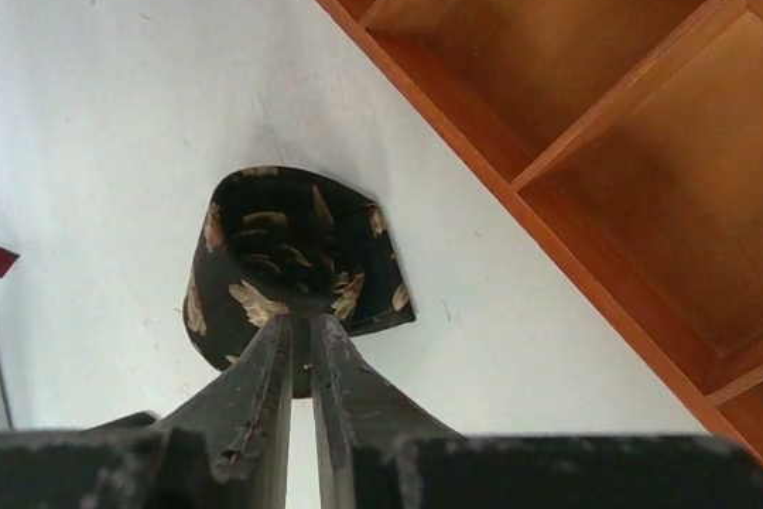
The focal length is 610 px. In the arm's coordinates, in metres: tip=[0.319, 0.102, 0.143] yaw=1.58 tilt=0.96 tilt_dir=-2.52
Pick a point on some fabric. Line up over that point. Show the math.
Fabric: at (294, 256)
Where the gripper would land: (511, 253)
Offset right in the image ≈ -0.092 m
Offset up in the image ≈ -0.006 m
Image right, in the arm's axes = (cos(yaw), sin(yaw)) = (cos(1.58), sin(1.58)) = (-0.009, 1.000)
Image up, in the arm's axes = (-sin(yaw), cos(yaw)) = (-1.000, -0.009)
Move = offset right × image right + offset up × image up = -0.092 × (-0.009, 1.000) + (-0.006) × (-1.000, -0.009) = (0.007, -0.092) m
New position = tip + move = (0.319, 0.102) + (0.007, -0.092) = (0.326, 0.010) m
Distance to move = √(0.007² + (-0.092)²) = 0.092 m
Lined up already (within 0.02 m)? 0.092 ≥ 0.02, so no
